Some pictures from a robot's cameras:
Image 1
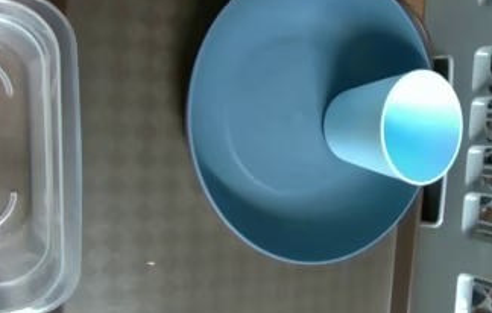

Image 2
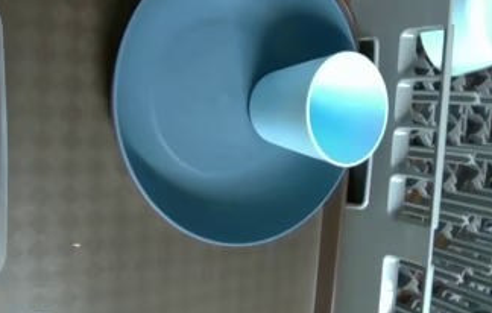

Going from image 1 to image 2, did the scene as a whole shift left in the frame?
yes

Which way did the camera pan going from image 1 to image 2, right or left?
right

